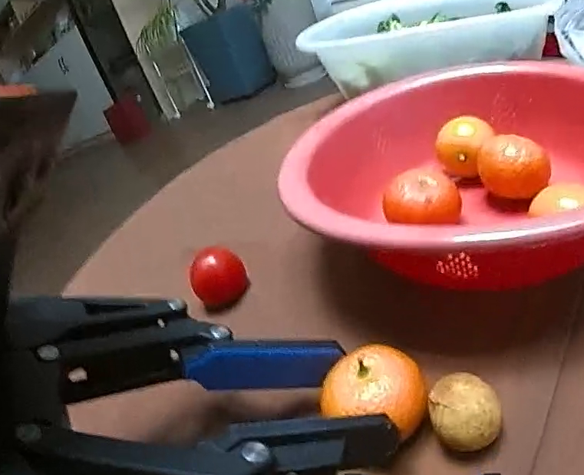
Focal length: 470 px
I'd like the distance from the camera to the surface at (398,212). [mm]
229 mm
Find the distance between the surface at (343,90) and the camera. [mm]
406 mm
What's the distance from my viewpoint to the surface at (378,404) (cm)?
15 cm
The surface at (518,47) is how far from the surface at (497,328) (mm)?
249 mm
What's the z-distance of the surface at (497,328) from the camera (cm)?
18 cm
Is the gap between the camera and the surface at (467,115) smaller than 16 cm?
no
